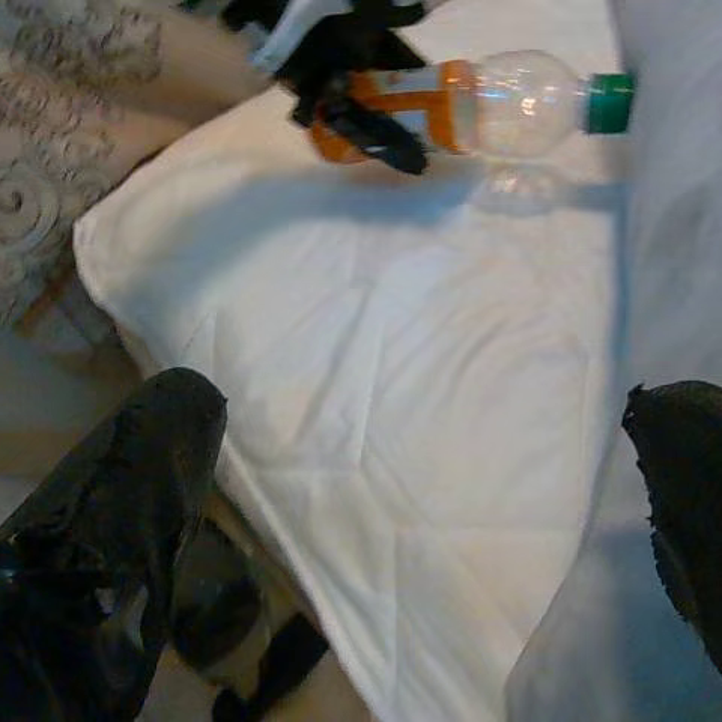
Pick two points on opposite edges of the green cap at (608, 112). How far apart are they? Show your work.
Real size: about 2.7 cm
Endpoints: (607, 134), (610, 74)
Size in the image = sqrt((610 - 607)^2 + (134 - 74)^2) = 60 px
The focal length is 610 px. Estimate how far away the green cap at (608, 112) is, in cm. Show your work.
Depth = focal length * real size / size in the image = 610 * 2.7 / 60 = 27.4 cm
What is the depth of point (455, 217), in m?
0.348
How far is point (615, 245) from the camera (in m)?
0.313
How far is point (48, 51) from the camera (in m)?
0.429
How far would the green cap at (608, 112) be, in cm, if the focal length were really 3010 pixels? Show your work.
Depth = focal length * real size / size in the image = 3010 * 2.7 / 60 = 135.5 cm
